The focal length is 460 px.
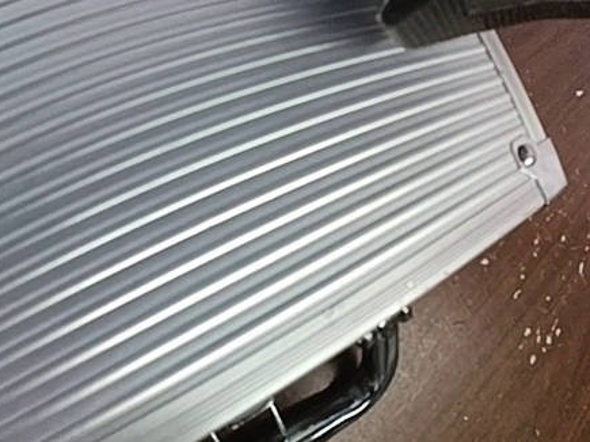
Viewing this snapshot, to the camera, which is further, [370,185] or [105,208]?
[370,185]

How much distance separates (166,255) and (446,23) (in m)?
0.07

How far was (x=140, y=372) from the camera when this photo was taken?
6.4 centimetres

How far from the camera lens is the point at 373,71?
3.69 inches

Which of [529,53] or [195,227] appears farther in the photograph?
[529,53]

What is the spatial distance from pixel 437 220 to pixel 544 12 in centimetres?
5.1

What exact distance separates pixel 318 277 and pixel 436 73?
5.8cm

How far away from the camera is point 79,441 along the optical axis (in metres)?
0.06

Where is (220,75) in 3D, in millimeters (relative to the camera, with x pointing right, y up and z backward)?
(-14, 26, -79)

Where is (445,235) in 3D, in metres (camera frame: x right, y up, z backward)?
(0.032, -0.003, -0.092)

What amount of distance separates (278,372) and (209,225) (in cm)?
2.7

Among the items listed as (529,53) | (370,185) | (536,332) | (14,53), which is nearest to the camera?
(14,53)

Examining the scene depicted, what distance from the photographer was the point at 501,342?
174mm

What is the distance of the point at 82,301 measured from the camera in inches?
2.48

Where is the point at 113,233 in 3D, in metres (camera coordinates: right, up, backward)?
(-0.028, -0.002, -0.067)

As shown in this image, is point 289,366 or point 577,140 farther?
point 577,140

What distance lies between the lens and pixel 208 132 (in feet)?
0.25

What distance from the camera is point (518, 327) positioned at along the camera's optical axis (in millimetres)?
179

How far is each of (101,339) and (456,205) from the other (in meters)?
0.07

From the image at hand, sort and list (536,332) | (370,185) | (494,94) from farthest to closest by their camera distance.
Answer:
1. (536,332)
2. (494,94)
3. (370,185)

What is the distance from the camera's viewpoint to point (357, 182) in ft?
0.28

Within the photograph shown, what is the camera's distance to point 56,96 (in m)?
0.07

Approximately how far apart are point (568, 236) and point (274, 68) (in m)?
0.19
